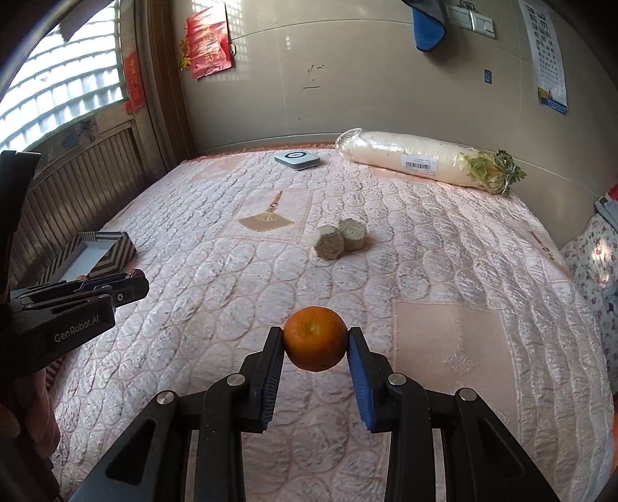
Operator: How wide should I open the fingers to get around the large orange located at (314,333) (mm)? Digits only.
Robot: 31
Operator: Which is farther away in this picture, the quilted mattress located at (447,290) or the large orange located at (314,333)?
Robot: quilted mattress
